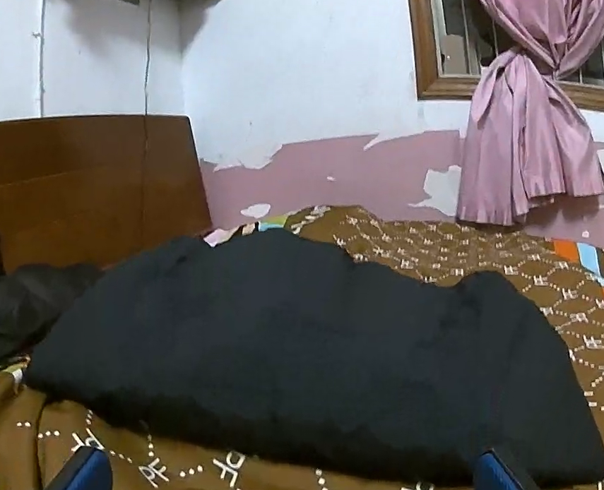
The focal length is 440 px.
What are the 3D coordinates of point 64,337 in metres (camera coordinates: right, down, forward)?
(-0.229, 0.081, 0.367)

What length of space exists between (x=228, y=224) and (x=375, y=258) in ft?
3.177

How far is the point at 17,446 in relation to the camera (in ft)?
0.892

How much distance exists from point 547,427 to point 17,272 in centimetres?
84.0

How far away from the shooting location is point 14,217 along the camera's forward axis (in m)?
0.899

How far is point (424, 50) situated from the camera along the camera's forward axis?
4.368 ft

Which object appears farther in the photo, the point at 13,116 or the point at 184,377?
the point at 13,116

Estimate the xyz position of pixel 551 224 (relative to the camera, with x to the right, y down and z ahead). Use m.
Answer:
(0.819, -0.102, 1.271)

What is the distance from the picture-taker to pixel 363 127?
146.8cm

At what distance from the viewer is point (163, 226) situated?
1436mm

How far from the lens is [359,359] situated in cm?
31.7

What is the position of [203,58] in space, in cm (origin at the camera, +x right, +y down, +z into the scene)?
(-38.8, -77.2, 162.0)

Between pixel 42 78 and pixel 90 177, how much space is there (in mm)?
357

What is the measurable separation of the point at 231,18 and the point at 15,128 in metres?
0.970

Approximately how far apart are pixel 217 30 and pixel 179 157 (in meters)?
0.557

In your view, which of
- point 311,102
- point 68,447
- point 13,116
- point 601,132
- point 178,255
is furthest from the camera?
point 311,102

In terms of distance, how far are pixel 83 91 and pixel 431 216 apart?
3.994 feet

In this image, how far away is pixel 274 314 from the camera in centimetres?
35.2

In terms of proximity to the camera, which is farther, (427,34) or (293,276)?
(427,34)

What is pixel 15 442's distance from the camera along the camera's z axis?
0.274m

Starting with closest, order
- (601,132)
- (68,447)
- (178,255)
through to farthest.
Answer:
(68,447), (178,255), (601,132)

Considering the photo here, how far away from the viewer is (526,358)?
331mm

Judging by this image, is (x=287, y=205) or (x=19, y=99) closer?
(x=19, y=99)
